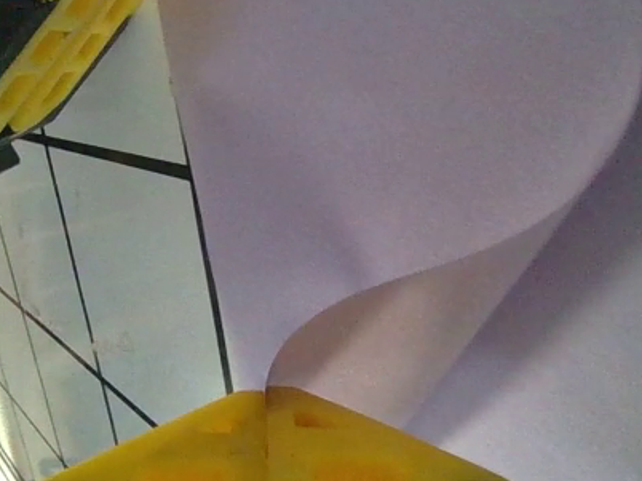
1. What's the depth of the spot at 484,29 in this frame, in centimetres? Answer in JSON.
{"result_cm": 8.2}
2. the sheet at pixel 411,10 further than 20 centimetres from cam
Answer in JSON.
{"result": false}
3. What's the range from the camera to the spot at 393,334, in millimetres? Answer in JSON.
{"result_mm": 115}
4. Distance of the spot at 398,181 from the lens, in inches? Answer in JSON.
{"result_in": 4.0}
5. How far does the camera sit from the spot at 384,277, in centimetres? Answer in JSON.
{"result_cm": 11.2}
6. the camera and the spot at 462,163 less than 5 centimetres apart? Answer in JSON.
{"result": false}
